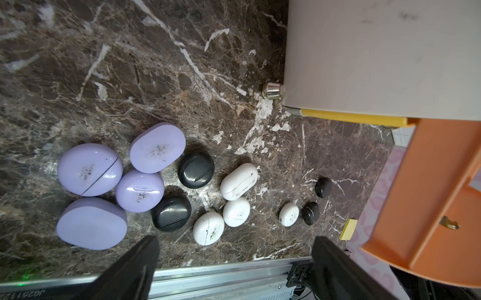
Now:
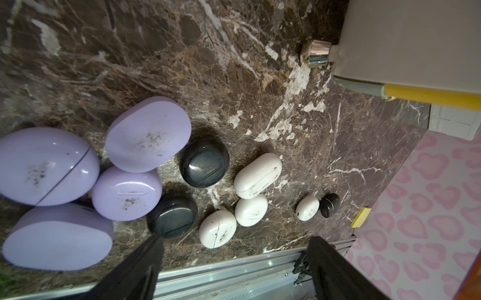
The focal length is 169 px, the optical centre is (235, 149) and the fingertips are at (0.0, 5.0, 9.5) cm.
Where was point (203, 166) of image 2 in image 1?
[195, 170]
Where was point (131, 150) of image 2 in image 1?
[146, 156]
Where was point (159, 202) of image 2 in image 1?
[162, 199]
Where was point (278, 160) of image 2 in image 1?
[255, 168]
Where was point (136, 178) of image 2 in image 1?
[147, 178]
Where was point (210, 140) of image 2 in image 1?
[199, 152]
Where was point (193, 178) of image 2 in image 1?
[187, 181]
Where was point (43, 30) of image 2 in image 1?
[99, 87]
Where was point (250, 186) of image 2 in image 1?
[232, 188]
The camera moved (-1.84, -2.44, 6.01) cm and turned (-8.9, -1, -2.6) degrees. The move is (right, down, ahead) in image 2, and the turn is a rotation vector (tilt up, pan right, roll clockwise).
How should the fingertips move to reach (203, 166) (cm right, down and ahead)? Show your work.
Same point in image 1: (195, 170)
Lens distortion: small
With the camera's turn undone = (195, 170) rotated by (8.9, 1, 2.6) degrees = (198, 142)
Parallax in y = 142 − 166 = -24 px
Pixels from centre = 142 − 149 = -7 px
Depth = (focal length × move down − pixels from centre × move ahead) / parallax = (169 × (-2.44) − (-7) × 6.01) / (-24) = (-412.36 − (-42.07)) / (-24) = -370.29 / (-24) = 15.4 cm
Right of the camera = (x − centre x) × depth / focal length = (203 − 235) × 15.4 / 169 = -2.9 cm
Down from the camera = (y − centre y) × depth / focal length = (166 − 149) × 15.4 / 169 = 1.5 cm
From the fingertips = (right, down, depth) − fingertips = (-2.9, 1.5, 15.4) − (0.0, 5.0, 9.5) = (-2.9, -3.5, 5.9) cm
Between the fingers? no
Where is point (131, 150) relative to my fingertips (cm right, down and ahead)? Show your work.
Same point in image 1: (146, 156)
Lens distortion: small
With the camera's turn undone = (146, 156) rotated by (8.9, 1, 2.6) degrees = (149, 126)
Parallax in y = 126 − 150 = -24 px
Pixels from centre = 126 − 149 = -23 px
Depth = (focal length × move down − pixels from centre × move ahead) / parallax = (169 × (-2.44) − (-23) × 6.01) / (-24) = (-412.36 − (-138.23)) / (-24) = -274.13 / (-24) = 11.4 cm
Right of the camera = (x − centre x) × depth / focal length = (131 − 235) × 11.4 / 169 = -7.0 cm
Down from the camera = (y − centre y) × depth / focal length = (150 − 149) × 11.4 / 169 = 0.1 cm
From the fingertips = (right, down, depth) − fingertips = (-7.0, 0.1, 11.4) − (0.0, 5.0, 9.5) = (-7.0, -4.9, 1.9) cm
Between the fingers? no
